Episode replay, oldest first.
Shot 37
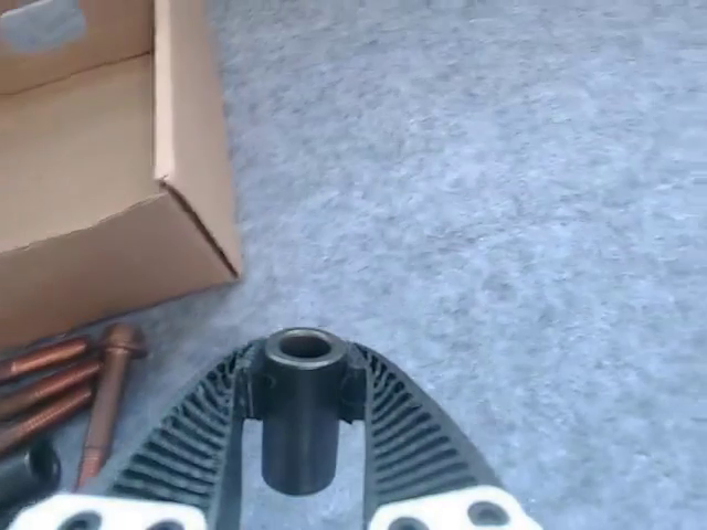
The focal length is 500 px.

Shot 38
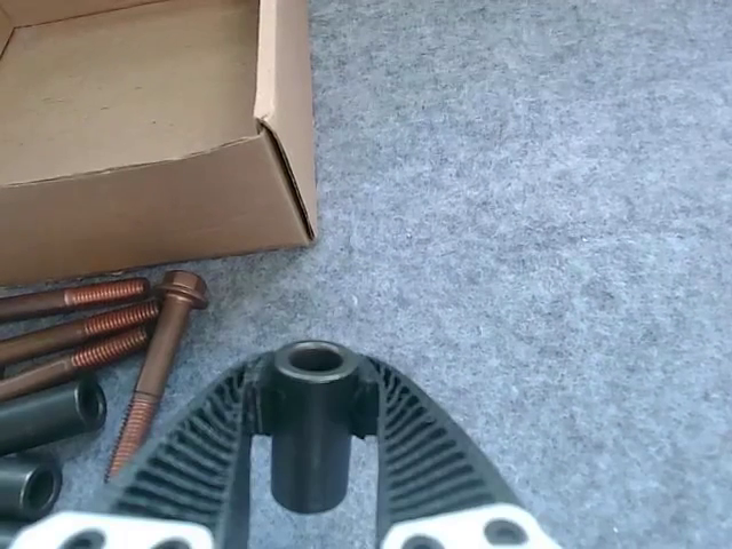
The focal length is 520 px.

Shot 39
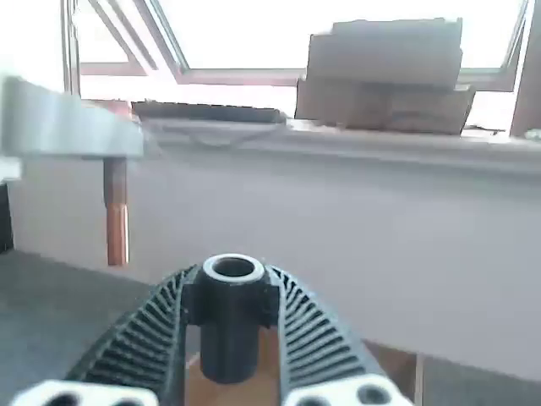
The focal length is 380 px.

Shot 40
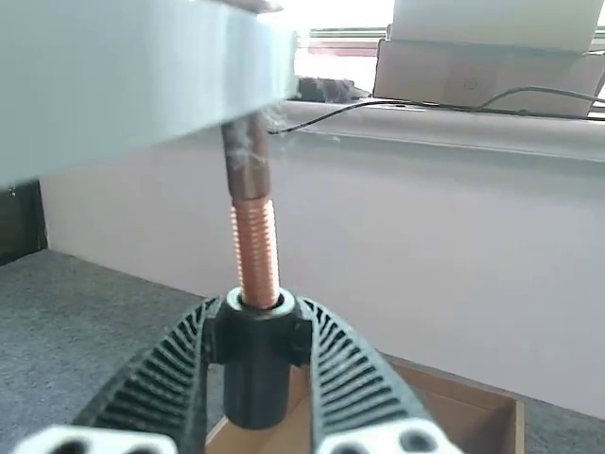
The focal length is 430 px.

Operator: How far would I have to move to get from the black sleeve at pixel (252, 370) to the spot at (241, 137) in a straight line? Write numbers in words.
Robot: six centimetres
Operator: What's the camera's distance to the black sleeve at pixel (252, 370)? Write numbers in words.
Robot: eleven centimetres
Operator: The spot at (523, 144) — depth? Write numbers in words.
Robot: twenty-nine centimetres
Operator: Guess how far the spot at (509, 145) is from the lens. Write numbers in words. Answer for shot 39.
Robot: thirty-two centimetres
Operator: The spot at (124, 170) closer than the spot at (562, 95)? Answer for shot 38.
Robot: yes
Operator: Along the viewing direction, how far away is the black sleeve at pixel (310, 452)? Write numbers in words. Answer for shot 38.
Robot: eleven centimetres
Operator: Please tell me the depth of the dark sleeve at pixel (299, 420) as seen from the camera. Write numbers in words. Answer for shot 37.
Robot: eleven centimetres
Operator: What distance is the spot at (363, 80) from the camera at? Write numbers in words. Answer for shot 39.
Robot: thirty-three centimetres
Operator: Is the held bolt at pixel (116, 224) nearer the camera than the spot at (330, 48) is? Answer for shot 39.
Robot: yes
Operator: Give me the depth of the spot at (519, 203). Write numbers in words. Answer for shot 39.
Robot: thirty-eight centimetres
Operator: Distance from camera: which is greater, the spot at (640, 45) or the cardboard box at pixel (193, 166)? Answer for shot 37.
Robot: the spot at (640, 45)
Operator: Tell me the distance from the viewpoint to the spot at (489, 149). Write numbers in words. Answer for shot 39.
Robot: thirty-two centimetres
